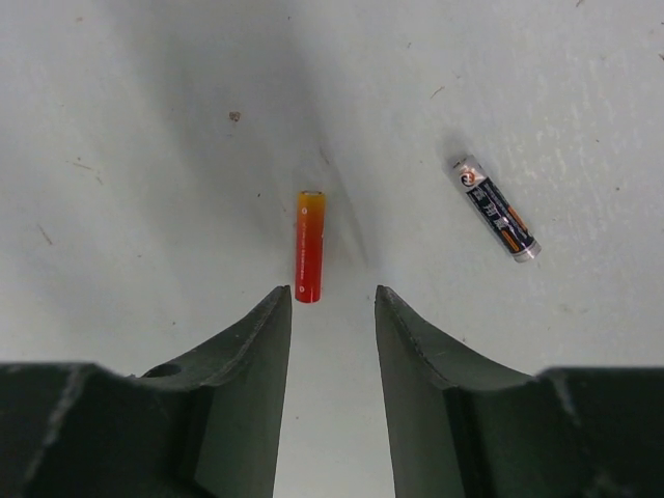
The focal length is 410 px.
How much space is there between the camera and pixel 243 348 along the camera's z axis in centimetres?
9.0

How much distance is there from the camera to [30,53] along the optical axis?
0.509 ft

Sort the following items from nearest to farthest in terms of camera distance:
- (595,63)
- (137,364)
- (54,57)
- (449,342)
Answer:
(449,342), (595,63), (54,57), (137,364)

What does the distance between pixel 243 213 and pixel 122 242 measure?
2.25 inches

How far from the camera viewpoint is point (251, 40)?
0.142 metres

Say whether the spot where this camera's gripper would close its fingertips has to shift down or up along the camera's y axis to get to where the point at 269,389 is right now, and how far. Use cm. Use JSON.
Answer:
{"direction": "down", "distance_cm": 1.8}

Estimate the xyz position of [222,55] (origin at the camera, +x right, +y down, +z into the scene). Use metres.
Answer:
(-0.041, -0.071, 0.145)

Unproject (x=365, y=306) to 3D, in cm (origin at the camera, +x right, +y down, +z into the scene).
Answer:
(1.2, 2.2, 16.5)

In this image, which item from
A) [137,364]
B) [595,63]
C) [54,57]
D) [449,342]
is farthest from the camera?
[137,364]

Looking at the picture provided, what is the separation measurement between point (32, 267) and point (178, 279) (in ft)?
0.236

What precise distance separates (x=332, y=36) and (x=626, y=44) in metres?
0.093

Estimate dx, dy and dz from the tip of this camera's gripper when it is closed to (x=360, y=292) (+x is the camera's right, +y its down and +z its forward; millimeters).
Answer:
(11, -1, 14)

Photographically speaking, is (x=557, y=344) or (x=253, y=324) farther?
(x=557, y=344)

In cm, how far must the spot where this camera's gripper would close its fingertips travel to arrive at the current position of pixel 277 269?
3.0

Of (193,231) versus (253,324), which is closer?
(253,324)

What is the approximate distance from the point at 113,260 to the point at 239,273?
0.058 metres

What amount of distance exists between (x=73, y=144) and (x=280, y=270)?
99 mm

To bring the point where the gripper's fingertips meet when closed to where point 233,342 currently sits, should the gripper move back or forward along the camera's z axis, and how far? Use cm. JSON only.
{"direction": "back", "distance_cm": 5.6}

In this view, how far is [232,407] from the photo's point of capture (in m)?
0.068

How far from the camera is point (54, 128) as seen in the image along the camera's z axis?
163mm

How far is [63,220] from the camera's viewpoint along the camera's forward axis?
6.86 inches

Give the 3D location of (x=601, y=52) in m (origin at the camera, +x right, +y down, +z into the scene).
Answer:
(0.084, -0.063, 0.128)

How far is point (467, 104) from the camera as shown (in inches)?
5.42

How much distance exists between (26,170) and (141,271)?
6.4 centimetres

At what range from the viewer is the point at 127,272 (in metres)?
0.177

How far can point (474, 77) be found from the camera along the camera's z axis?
135 mm
